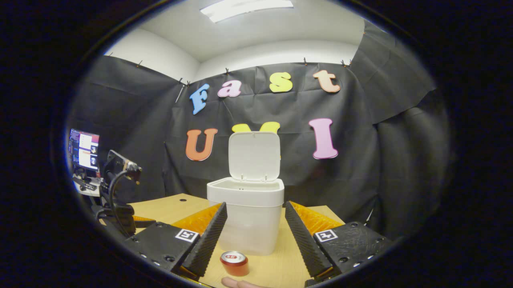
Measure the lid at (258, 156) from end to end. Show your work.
Actual span ≈ 19.1 cm
Edges: (228, 156), (279, 156)
Span in the image = 279 - 228 = 51 px
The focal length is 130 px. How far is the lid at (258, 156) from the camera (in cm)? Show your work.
Distance = focal length * actual span / span in the image = 130 * 19.1 / 51 = 48.7 cm
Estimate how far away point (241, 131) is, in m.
0.91
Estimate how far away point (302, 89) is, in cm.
86.0
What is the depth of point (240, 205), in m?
0.27
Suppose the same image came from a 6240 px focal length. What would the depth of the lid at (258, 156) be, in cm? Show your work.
Distance = focal length * actual span / span in the image = 6240 * 19.1 / 51 = 2336.9 cm
